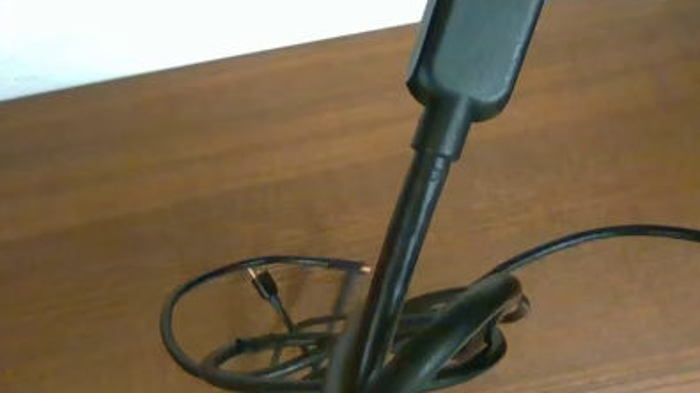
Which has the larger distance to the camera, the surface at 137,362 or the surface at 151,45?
the surface at 151,45

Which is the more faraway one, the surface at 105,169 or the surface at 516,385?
the surface at 105,169

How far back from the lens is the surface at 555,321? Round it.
20 inches

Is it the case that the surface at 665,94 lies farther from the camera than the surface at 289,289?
yes

